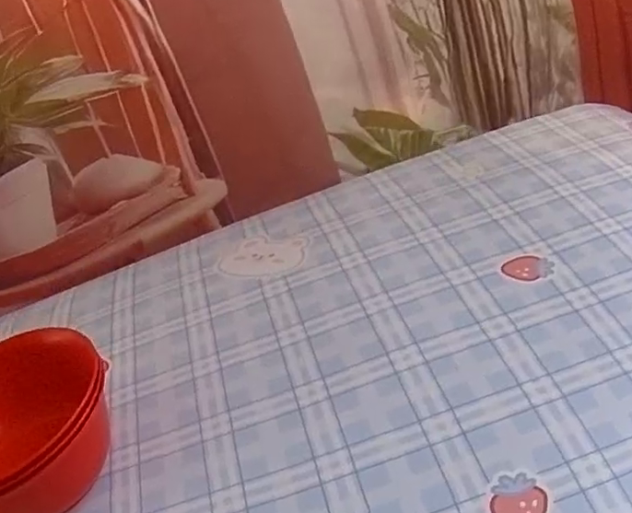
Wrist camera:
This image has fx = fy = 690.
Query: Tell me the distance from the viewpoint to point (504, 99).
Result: Maybe 27.7 inches.
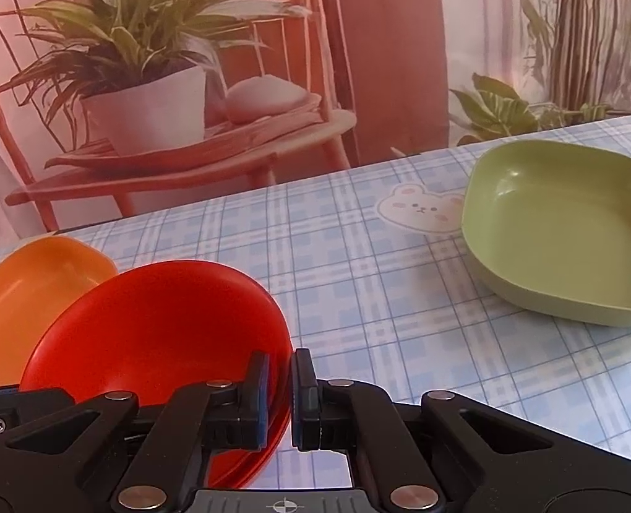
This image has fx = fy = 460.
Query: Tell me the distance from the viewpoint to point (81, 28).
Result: Maybe 15.3 inches.
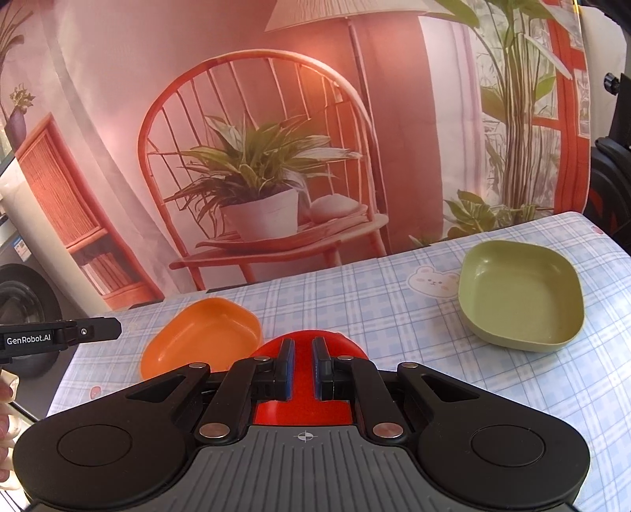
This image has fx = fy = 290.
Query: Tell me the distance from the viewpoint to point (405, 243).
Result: Maybe 22.6 inches.
